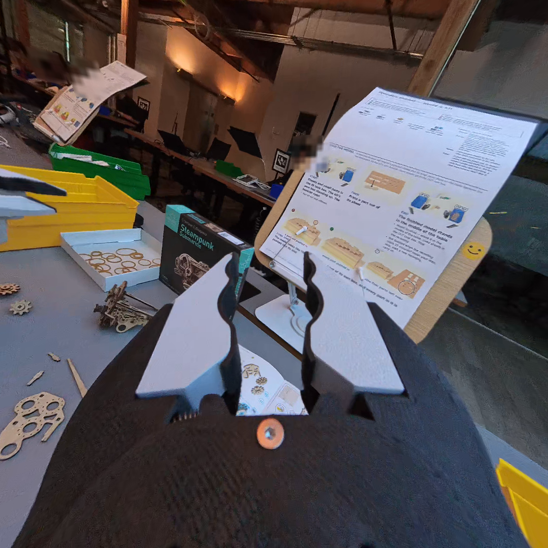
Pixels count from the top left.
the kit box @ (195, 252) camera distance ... 16.5 in
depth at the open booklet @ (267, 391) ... 13.9 in
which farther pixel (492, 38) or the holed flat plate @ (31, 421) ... Pixel (492, 38)
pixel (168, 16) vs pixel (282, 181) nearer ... Pixel (282, 181)
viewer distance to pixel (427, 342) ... 90.4 in
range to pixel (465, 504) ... 1.6 in
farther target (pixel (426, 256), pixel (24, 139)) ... Pixel (24, 139)
